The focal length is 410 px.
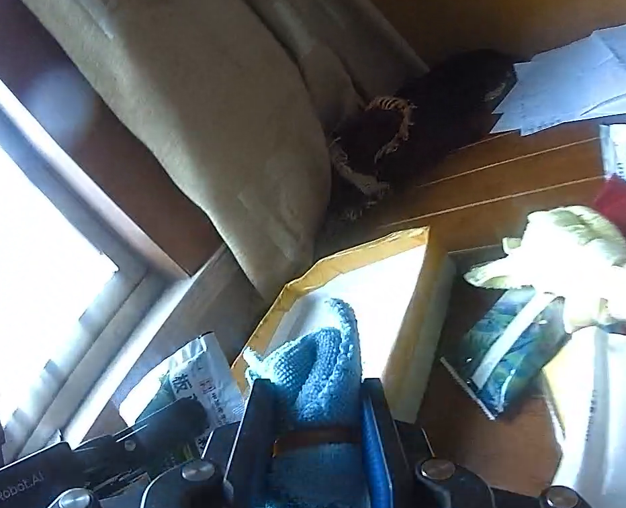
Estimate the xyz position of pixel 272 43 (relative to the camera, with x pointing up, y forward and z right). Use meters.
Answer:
(0.268, 0.473, -0.051)

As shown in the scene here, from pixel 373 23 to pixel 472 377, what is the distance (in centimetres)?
60.6

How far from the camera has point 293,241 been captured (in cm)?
45.6

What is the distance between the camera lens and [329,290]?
0.395 m

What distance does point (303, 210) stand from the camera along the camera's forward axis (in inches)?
18.20

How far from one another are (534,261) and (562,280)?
0.076 feet

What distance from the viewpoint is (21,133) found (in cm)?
44.6

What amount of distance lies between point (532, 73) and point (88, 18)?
55.7 cm

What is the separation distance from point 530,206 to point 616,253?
0.171 metres

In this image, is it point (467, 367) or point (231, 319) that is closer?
point (467, 367)

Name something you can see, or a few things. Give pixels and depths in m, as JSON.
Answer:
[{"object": "rolled blue towel", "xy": [319, 421], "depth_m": 0.105}, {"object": "curtain", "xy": [158, 52], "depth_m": 0.373}]

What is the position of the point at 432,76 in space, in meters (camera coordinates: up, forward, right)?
(0.287, 0.601, 0.190)

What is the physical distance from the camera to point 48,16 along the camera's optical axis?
344 mm

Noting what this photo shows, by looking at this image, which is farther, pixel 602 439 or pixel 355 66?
pixel 355 66

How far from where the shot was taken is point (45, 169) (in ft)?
1.548

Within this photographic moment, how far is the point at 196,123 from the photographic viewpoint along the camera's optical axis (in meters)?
0.394

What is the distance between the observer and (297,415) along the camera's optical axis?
0.351ft

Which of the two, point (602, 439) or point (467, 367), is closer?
point (602, 439)
